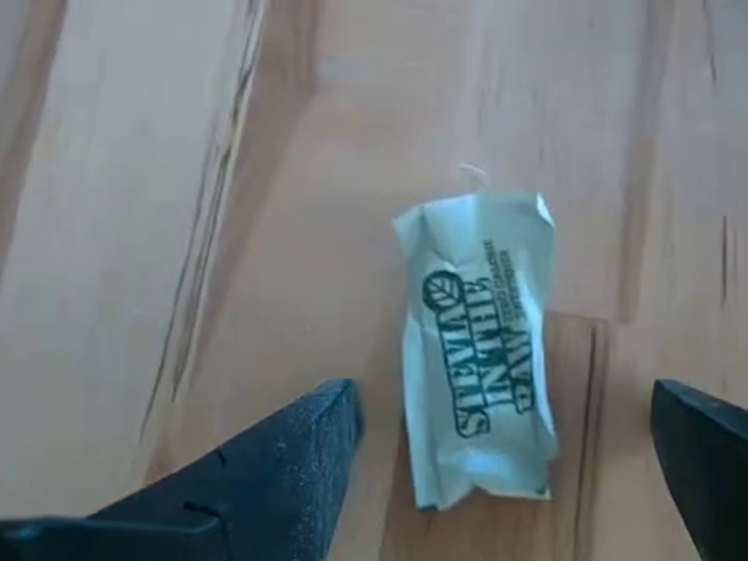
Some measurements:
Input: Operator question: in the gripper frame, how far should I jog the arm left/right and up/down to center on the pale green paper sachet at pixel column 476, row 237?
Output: Left 0.7 cm / up 3.0 cm
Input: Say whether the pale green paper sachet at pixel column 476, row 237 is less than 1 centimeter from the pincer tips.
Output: No
